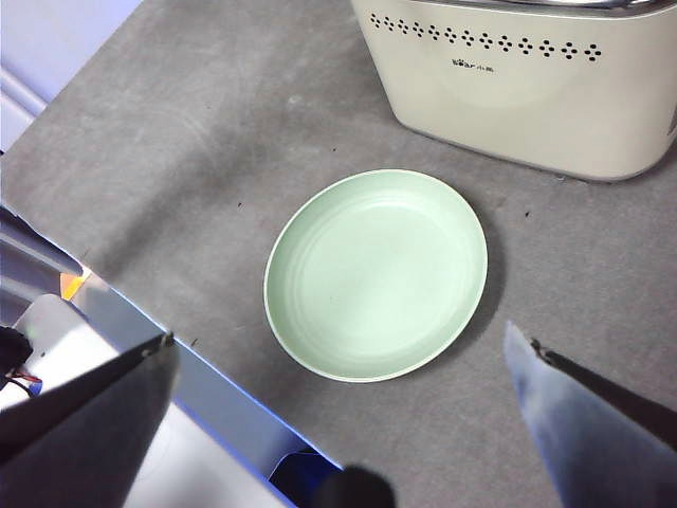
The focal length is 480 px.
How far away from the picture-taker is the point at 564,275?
14.66 inches

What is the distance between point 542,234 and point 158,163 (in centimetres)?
46.7

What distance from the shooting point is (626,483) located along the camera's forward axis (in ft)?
0.288

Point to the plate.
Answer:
(376, 270)

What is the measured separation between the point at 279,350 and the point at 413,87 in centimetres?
25.8

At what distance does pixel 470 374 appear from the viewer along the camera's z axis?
0.364 m

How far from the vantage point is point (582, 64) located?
0.945ft

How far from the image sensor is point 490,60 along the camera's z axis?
0.325 m

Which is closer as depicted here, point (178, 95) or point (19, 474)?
point (19, 474)

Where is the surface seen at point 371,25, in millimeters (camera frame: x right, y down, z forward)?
(19, -175, 369)

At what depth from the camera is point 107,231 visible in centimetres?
58.5

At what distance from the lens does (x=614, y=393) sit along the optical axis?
98 millimetres

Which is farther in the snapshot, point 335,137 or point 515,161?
point 335,137

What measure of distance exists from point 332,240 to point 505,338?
178 mm

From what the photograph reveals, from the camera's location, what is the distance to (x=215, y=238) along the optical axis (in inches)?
20.44

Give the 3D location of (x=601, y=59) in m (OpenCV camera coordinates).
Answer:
(0.148, -0.113, 0.280)

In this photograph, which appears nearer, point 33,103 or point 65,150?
point 65,150

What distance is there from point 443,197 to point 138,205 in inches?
15.01
